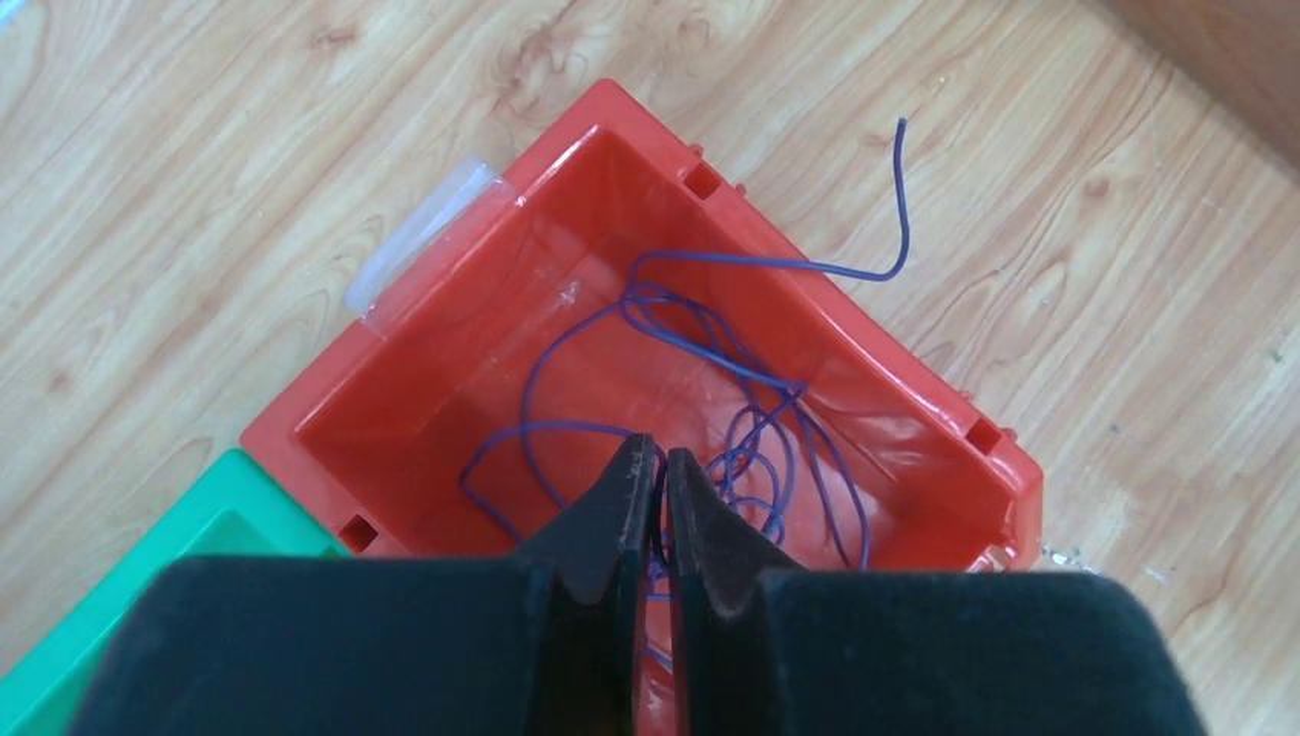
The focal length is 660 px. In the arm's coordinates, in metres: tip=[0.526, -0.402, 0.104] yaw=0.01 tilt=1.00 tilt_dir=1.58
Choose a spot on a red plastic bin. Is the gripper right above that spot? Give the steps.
Red plastic bin: at (367, 436)
Spot straight below the gripper: (659, 457)
Offset right in the picture: about -0.079 m
Offset up in the picture: about 0.004 m
Picture right, in the arm's axes = (cos(yaw), sin(yaw)) = (cos(0.01), sin(0.01)) = (1.000, 0.010)
Picture up, in the arm's axes = (-sin(yaw), cos(yaw)) = (-0.010, 1.000)
Move = offset right * picture right + offset up * picture up = -0.079 * (1.000, 0.010) + 0.004 * (-0.010, 1.000) = (-0.079, 0.003) m
New position = tip + move = (0.526, -0.402) + (-0.079, 0.003) = (0.447, -0.399) m
Length of the move = sqrt((-0.079)^2 + 0.003^2) = 0.079 m
Lined up (within 0.02 m)? 0.079 >= 0.02, so no
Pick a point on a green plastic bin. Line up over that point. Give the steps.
Green plastic bin: at (236, 517)
Spot straight below the gripper: (659, 457)
Offset right in the picture: about -0.094 m
Offset up in the picture: about -0.015 m
Picture right, in the arm's axes = (cos(yaw), sin(yaw)) = (cos(0.01), sin(0.01)) = (1.000, 0.010)
Picture up, in the arm's axes = (-sin(yaw), cos(yaw)) = (-0.010, 1.000)
Move = offset right * picture right + offset up * picture up = -0.094 * (1.000, 0.010) + (-0.015) * (-0.010, 1.000) = (-0.094, -0.016) m
New position = tip + move = (0.526, -0.402) + (-0.094, -0.016) = (0.432, -0.418) m
Length of the move = sqrt((-0.094)^2 + (-0.016)^2) = 0.095 m
Already lined up (within 0.02 m)? 0.095 >= 0.02, so no
